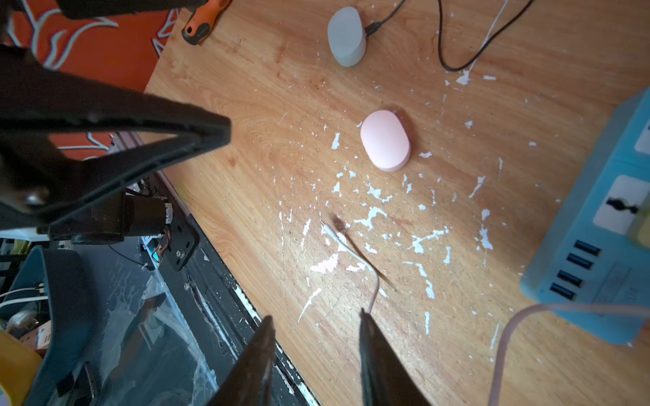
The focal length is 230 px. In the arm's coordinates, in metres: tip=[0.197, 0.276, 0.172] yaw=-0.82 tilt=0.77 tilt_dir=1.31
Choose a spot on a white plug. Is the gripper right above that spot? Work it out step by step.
White plug: at (326, 227)
Spot straight below the gripper: (389, 275)
Offset right in the picture ≈ -0.071 m
Offset up in the picture ≈ 0.047 m
Picture right, in the arm's axes = (cos(yaw), sin(yaw)) = (cos(-0.82), sin(-0.82)) = (0.682, -0.731)
Picture up, in the arm's axes = (-sin(yaw), cos(yaw)) = (0.731, 0.682)
Move = offset right × picture right + offset up × picture up = -0.071 × (0.682, -0.731) + 0.047 × (0.731, 0.682) = (-0.014, 0.084) m
New position = tip + move = (0.197, 0.276) + (-0.014, 0.084) = (0.183, 0.360) m
Distance to move = √((-0.014)² + 0.084²) = 0.085 m
Lined up (within 0.02 m)? 0.085 ≥ 0.02, so no
